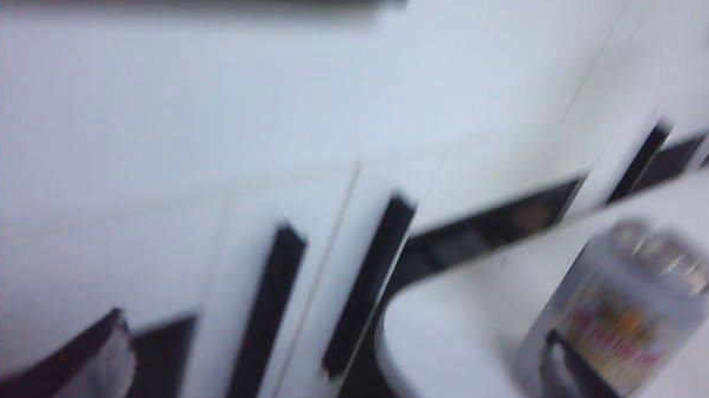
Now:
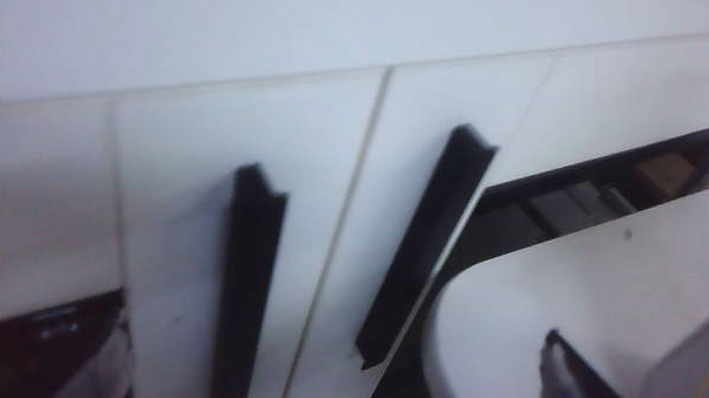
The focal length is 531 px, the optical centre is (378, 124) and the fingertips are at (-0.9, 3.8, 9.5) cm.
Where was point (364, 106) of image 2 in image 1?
[345, 182]
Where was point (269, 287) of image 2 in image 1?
[283, 309]
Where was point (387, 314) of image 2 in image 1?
[348, 333]
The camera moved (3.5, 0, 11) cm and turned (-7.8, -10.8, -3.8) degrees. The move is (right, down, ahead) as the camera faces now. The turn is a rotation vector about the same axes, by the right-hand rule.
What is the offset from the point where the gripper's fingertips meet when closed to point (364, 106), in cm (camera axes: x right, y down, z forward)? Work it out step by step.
Match in image 1: (345, 182)
Lens distortion: small
With the camera's turn undone = (345, 182) rotated by (7.8, 10.8, 3.8) degrees = (444, 110)
Parallax in x = 444 - 364 = 80 px
Pixels from centre = 444 - 378 = 66 px
Depth = (focal length * move right - pixels from centre * move ahead) / parallax = (531 * 3.5 - 66 * 11) / 80 = (1858.5 - 726) / 80 = 1132.5 / 80 = 14.2 cm
Right of the camera = (x - centre x) * depth / focal length = (364 - 378) * 14.2 / 531 = -0.4 cm
Down from the camera = (y - centre y) * depth / focal length = (106 - 124) * 14.2 / 531 = -0.5 cm
Offset = (right, down, depth) - fingertips = (-0.4, -0.5, 14.2) - (-0.9, 3.8, 9.5) = (0.5, -4.3, 4.7) cm
Is that point where the fingertips would close? no
